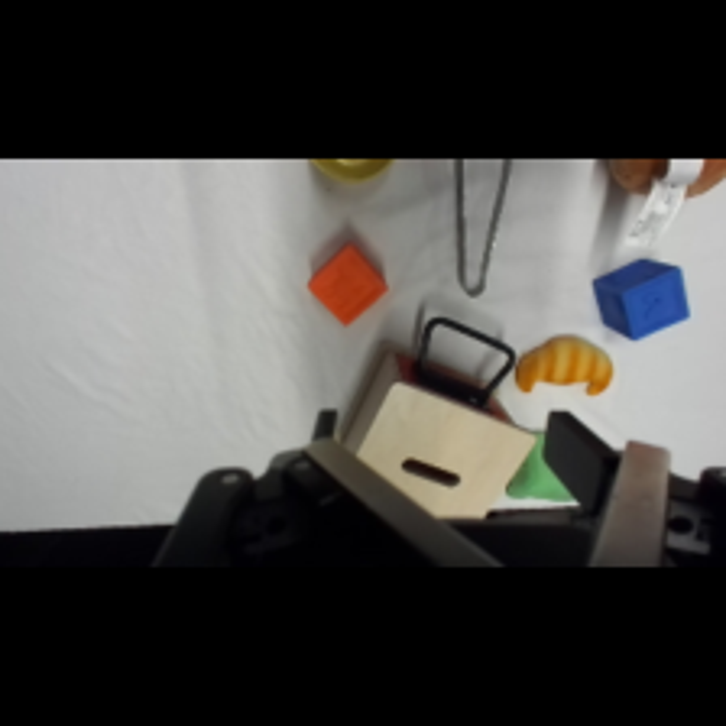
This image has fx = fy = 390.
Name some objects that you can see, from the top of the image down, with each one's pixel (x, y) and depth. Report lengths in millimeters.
- orange cube: [348, 283], 376 mm
- blue cube: [640, 299], 387 mm
- toy croissant: [568, 361], 441 mm
- wooden box: [452, 458], 382 mm
- green object: [536, 481], 496 mm

